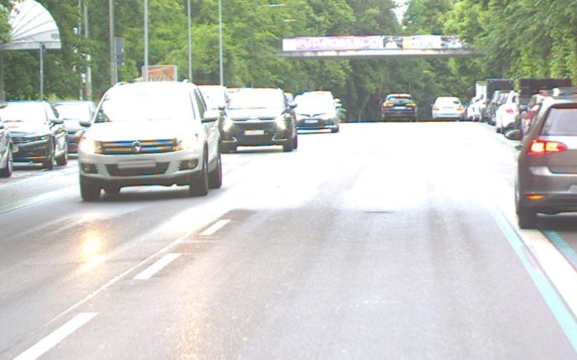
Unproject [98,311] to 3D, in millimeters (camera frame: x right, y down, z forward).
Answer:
(-1285, 889, 17122)

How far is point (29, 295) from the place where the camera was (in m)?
18.7

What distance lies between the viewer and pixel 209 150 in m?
36.0

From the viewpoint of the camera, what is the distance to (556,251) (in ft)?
76.7

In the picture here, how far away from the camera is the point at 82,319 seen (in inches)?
651

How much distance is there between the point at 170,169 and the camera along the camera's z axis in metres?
36.0

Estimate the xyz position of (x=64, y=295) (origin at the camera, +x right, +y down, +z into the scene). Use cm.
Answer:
(-165, 84, 1860)

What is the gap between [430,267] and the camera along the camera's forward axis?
21.1 meters

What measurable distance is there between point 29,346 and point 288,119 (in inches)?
1963

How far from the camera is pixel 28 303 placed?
18.0 meters

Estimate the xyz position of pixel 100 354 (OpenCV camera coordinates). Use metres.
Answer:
(-1.08, 0.99, 14.45)

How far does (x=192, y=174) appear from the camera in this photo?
35852 millimetres

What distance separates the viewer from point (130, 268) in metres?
21.0

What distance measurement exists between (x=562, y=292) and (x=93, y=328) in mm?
4380
